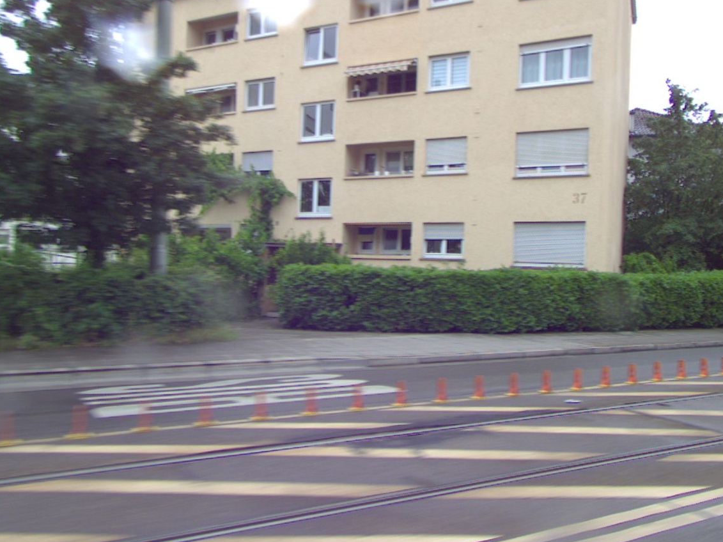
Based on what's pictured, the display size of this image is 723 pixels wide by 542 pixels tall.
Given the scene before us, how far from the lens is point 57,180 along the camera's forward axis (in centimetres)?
1051

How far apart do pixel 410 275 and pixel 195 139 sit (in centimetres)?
689

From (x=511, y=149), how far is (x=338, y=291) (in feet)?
25.8

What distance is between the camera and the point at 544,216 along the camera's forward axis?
66.3 ft

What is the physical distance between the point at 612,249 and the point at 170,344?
654 inches

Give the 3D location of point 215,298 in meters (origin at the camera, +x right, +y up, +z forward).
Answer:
(-3.16, -0.57, 13.39)

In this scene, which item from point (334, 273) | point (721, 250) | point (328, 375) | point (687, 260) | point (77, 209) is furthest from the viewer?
point (721, 250)

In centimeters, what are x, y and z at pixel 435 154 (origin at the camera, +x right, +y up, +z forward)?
(250, 380, 2164)

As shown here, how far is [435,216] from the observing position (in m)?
21.5

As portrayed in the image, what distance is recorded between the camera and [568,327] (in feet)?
56.7

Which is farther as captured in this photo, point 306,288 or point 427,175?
point 427,175

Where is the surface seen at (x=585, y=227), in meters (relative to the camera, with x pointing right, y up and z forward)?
(6.78, 1.25, 19.64)

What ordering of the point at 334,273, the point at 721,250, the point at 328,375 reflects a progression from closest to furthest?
the point at 328,375, the point at 334,273, the point at 721,250

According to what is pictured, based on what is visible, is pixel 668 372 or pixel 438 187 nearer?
pixel 668 372

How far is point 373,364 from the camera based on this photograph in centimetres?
1111

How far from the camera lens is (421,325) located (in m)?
16.1

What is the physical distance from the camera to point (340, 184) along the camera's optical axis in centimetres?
2297

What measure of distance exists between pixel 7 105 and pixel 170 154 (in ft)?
11.5

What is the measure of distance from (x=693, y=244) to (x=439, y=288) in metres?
13.4

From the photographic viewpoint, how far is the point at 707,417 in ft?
23.2

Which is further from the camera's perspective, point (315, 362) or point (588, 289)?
point (588, 289)

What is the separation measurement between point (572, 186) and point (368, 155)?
8.33 meters

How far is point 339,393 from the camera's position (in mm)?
16702
